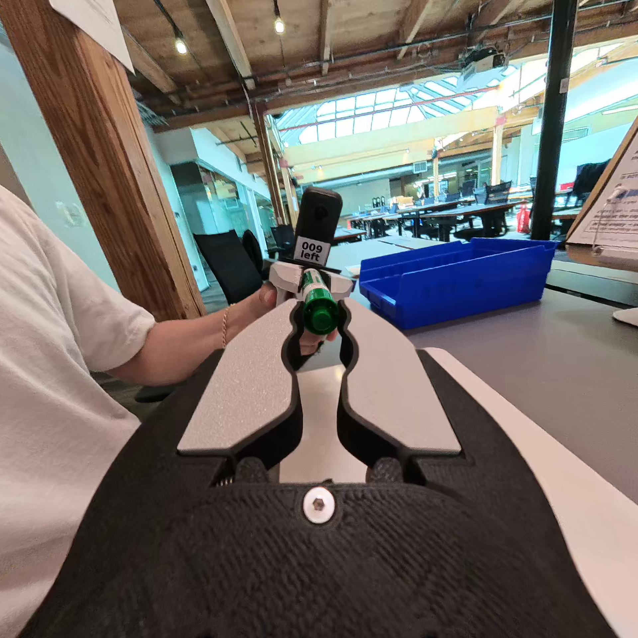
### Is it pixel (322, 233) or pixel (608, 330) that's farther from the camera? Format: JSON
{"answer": "pixel (608, 330)"}

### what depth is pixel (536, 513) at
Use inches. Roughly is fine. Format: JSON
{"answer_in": 2}

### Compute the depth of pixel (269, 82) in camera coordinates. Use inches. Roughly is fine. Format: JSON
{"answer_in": 178}

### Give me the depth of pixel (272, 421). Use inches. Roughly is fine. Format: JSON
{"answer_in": 3}

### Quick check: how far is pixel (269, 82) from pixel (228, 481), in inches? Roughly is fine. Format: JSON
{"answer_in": 239}

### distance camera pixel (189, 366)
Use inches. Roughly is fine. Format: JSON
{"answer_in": 16}

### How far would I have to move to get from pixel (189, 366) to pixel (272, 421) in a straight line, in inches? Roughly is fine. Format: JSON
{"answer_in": 15}

